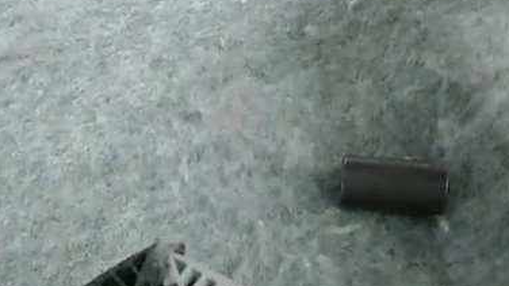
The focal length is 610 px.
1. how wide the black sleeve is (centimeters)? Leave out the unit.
1.9
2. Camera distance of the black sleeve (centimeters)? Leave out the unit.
20.5
